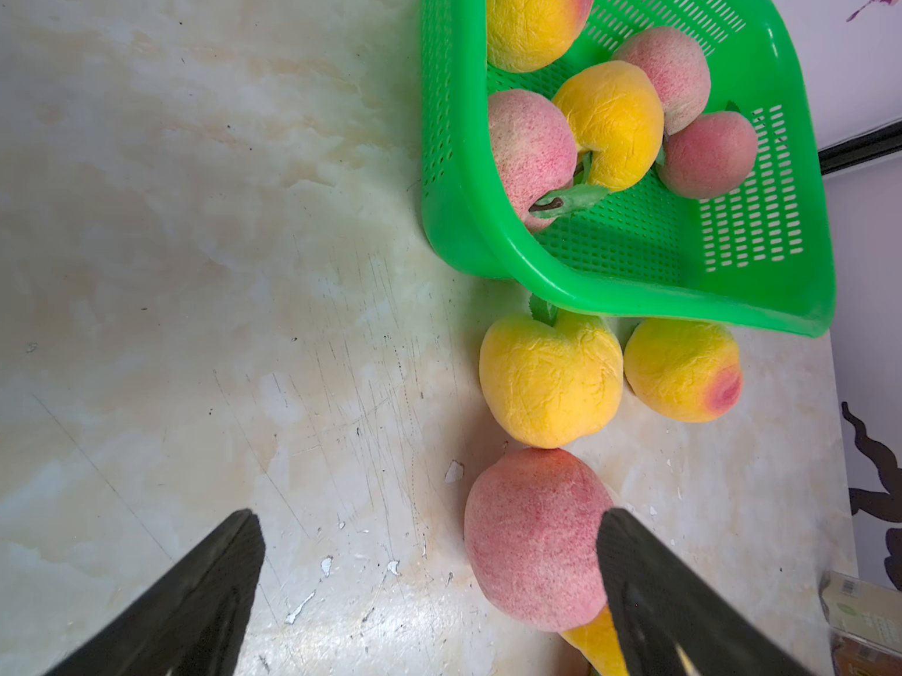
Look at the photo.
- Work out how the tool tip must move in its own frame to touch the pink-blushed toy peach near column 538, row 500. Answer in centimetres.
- Move 5.3 cm to the right, 6.5 cm down and 6.2 cm forward.
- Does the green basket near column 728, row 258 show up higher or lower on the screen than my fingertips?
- The green basket near column 728, row 258 is higher in the photo.
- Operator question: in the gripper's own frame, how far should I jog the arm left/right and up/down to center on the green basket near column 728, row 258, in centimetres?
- The alignment correction needed for the green basket near column 728, row 258 in the end effector's frame is 28.4 cm to the right and 3.2 cm down.
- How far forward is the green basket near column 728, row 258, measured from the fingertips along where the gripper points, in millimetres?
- 284 mm more.
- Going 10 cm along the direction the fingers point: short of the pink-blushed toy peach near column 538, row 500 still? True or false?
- false
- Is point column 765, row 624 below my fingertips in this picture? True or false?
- True.
